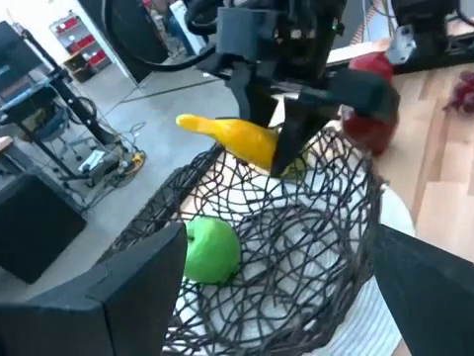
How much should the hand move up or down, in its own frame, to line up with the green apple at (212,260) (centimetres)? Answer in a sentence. The TCP, moving up or down in the gripper's frame to center on the green apple at (212,260), needs to go 15.7 centimetres down.
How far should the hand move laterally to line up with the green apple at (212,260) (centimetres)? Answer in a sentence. Compared with the fingertips, the green apple at (212,260) sits off to the side by 5.4 centimetres left.
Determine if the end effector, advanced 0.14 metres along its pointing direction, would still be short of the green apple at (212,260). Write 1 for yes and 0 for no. 1
